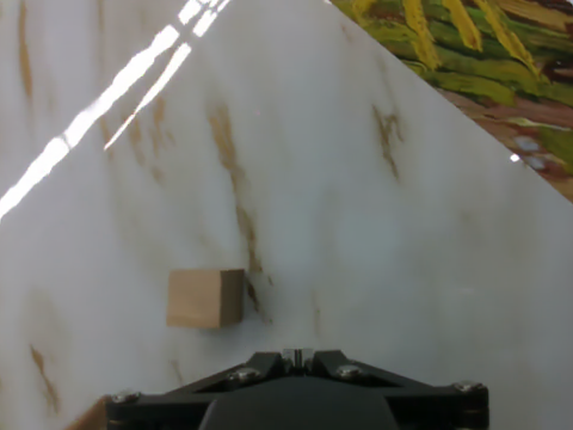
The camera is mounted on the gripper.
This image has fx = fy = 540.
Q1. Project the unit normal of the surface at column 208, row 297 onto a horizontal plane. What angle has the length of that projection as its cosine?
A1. approximately 80°

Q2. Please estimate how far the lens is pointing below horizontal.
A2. approximately 74°

